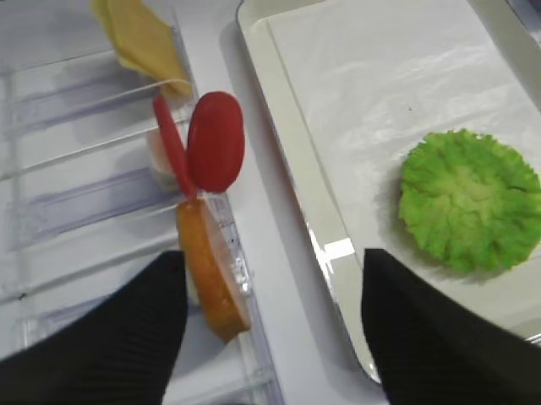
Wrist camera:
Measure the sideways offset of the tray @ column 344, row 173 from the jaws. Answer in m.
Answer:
Something like 0.065 metres to the right.
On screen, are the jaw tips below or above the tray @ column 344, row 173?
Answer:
In the picture, the jaw tips are below the tray @ column 344, row 173.
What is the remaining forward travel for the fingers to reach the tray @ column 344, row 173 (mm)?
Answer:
Roughly 237 millimetres.
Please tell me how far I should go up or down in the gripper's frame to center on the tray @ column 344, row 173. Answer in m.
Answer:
The up/down offset of the tray @ column 344, row 173 from the tool axis, in the gripper's own frame, is 0.054 metres down.
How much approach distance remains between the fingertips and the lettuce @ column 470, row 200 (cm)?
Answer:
About 19.7 centimetres, forward only.
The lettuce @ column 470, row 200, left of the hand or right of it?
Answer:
It's right for the lettuce @ column 470, row 200.
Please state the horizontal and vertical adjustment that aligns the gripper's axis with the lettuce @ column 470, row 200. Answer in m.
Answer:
It's 0.158 metres to the right and 0.063 metres down in the gripper's frame.
